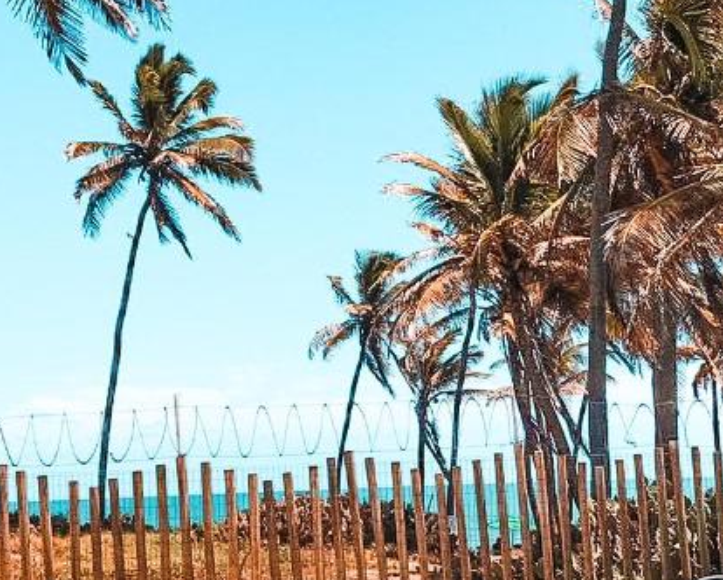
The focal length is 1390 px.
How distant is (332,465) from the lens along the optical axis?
11.9 m

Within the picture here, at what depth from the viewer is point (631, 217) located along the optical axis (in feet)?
56.2

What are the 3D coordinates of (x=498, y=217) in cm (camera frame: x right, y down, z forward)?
(241, -127, 2429)

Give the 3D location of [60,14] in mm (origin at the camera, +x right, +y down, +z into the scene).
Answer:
(-3149, -2887, 14960)

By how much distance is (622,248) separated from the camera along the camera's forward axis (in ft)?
57.1

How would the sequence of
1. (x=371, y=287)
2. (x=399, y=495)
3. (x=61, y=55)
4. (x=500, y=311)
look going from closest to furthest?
(x=399, y=495) < (x=61, y=55) < (x=500, y=311) < (x=371, y=287)

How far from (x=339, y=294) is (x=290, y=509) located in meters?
28.9

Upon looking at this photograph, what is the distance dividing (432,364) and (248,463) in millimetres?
26198

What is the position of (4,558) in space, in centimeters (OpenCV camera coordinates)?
(-282, 213, 1124)

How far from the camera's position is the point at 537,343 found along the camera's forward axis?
27.3 meters

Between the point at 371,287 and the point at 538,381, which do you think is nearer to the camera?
the point at 538,381

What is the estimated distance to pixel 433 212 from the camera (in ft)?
86.3

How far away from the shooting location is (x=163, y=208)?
30.9m

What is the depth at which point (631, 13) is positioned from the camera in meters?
20.2

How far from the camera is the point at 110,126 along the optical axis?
3030 centimetres

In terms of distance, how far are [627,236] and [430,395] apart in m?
23.9

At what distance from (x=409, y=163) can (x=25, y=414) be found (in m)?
12.0

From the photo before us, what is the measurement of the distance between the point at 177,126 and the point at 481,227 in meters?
8.51

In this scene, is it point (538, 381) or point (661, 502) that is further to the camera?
point (538, 381)

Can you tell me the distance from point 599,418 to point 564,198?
17.7 feet

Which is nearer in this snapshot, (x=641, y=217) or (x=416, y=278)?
(x=641, y=217)

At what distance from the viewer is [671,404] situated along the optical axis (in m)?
19.3

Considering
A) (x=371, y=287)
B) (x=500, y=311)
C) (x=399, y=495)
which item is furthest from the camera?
(x=371, y=287)
